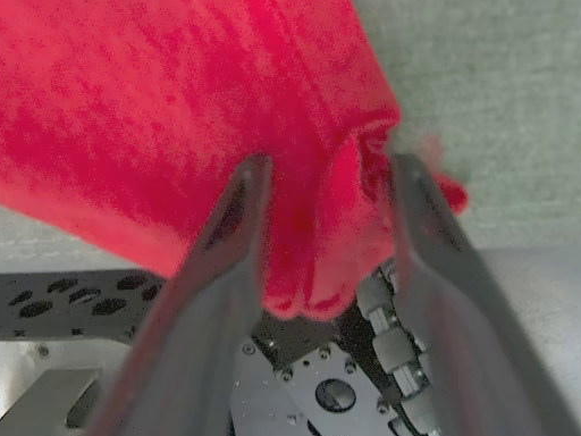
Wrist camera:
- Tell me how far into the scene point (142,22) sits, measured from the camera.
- 9.9cm.
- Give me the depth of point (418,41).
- 9.7cm.
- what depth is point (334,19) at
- 9.3cm.
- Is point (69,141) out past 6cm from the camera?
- Yes.
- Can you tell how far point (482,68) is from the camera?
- 9.8cm.
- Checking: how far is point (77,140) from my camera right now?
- 11.4cm.
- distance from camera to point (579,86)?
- 9.7cm.
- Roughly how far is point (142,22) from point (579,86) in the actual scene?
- 8.1cm.
